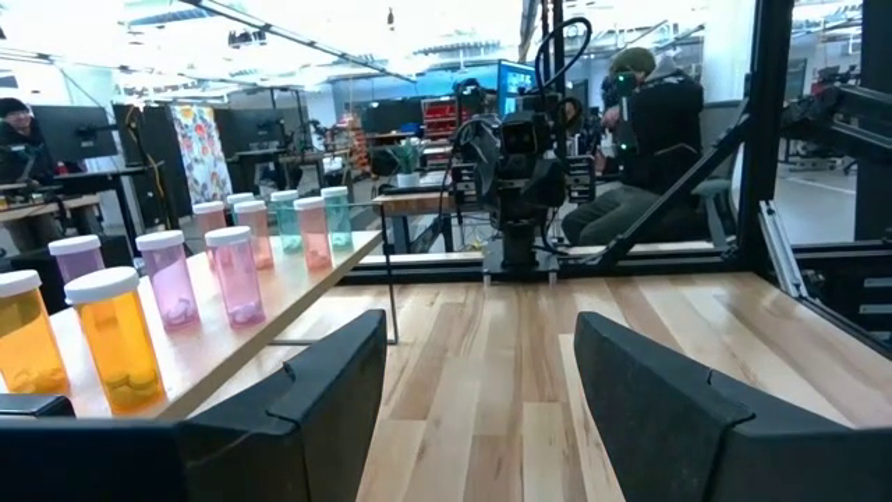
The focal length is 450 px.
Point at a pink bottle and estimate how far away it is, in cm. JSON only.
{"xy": [159, 246], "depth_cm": 27.1}
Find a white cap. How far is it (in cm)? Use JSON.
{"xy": [103, 285], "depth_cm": 19.0}
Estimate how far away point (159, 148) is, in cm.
449.8
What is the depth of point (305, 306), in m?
0.332
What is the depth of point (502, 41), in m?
4.324
